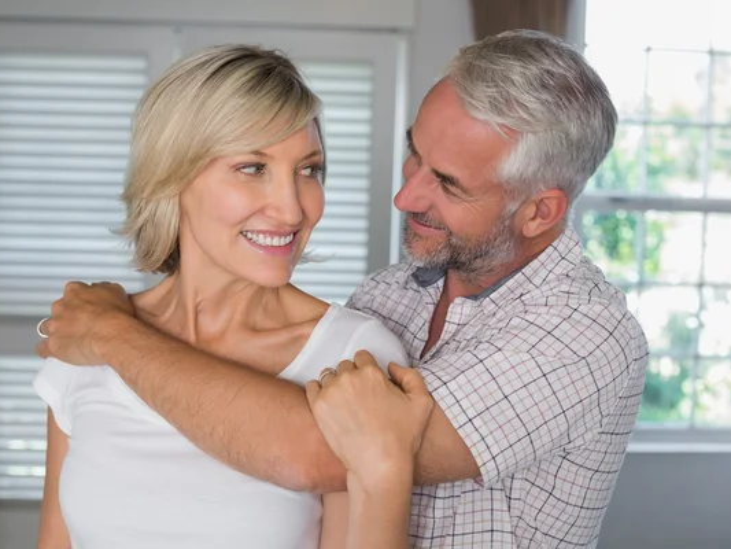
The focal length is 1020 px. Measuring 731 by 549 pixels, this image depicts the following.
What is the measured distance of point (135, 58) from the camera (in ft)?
12.2

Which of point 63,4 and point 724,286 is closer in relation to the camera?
point 63,4

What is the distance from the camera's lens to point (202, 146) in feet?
5.20

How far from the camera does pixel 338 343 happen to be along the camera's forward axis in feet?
5.41

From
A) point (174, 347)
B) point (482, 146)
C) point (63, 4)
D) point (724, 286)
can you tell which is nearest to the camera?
point (174, 347)

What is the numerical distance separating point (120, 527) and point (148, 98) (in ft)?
2.25

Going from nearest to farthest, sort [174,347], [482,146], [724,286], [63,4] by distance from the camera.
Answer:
[174,347] → [482,146] → [63,4] → [724,286]

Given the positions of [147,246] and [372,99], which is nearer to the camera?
[147,246]

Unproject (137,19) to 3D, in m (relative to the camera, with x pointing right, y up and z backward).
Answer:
(-0.82, 0.92, -3.66)

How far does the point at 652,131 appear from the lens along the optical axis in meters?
4.20

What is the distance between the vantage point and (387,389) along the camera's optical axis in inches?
56.0

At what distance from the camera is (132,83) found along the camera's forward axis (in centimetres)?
371

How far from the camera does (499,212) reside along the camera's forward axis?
1.93 metres

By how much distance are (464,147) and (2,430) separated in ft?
8.56

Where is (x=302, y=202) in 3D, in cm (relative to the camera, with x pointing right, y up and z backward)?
(-10, 12, -165)

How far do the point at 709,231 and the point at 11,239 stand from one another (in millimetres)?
2771

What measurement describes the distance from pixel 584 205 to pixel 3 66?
228 centimetres

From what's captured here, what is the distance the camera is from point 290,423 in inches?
56.7

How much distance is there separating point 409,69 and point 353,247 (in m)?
0.69

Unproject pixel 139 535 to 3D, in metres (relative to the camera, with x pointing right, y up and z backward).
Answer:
(-0.35, -0.41, -1.58)

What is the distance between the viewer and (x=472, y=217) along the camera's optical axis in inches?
75.6

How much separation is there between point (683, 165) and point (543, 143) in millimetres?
2537

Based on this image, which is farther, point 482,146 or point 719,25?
point 719,25
